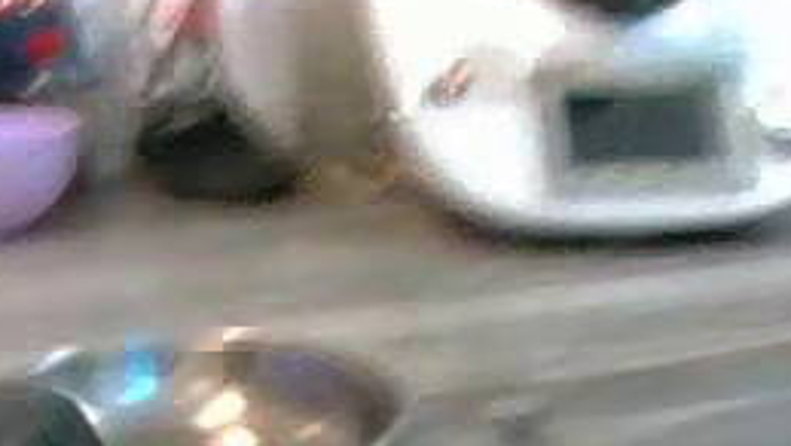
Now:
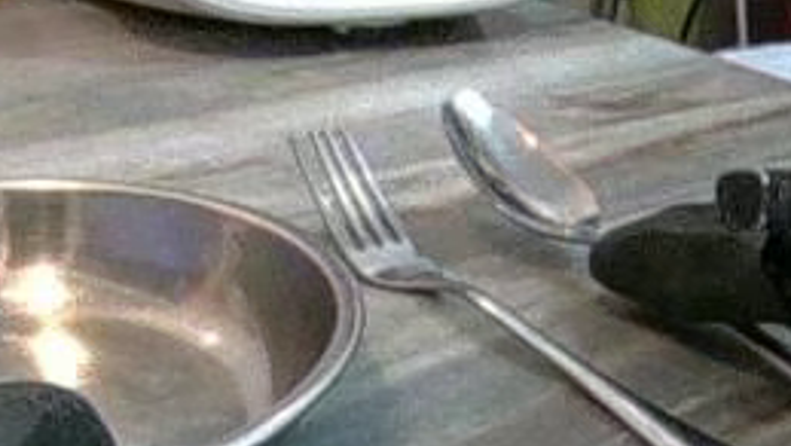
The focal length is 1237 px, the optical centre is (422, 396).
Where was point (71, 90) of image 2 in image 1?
[373, 273]
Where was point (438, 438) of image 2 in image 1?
out of view
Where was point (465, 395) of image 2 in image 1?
out of view
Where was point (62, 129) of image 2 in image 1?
[347, 302]
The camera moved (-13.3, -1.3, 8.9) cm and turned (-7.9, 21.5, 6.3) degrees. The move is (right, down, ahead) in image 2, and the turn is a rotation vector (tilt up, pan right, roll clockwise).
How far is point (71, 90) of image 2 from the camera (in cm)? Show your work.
In image 1: (373, 273)
Lens distortion: small
Without the rotation = (373, 273) rotated by (7.9, -21.5, -6.3) degrees = (-156, 110)
Shift in x = -156 − 71 = -227 px
Pixels from centre = -156 − 422 = -578 px
Depth = (focal length × move right − pixels from centre × move ahead) ÷ shift = (1237 × (-13.3) − (-578) × 8.9) ÷ (-227) = (-16452.1 − (-5144.2)) ÷ (-227) = -11307.9 ÷ (-227) = 49.8 cm
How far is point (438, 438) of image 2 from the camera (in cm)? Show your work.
In image 1: out of view, so can't triangulate
Estimated depth ≈ 27.2 cm
